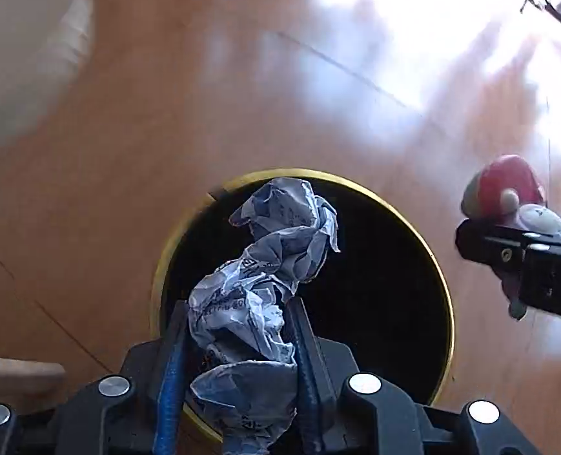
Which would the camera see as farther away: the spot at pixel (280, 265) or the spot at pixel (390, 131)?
spot at pixel (390, 131)
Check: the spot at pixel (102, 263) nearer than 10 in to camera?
Nope
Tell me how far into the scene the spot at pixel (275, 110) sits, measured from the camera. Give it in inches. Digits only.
29.3
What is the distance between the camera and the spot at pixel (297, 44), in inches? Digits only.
34.9
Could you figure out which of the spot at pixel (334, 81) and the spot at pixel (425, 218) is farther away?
spot at pixel (334, 81)
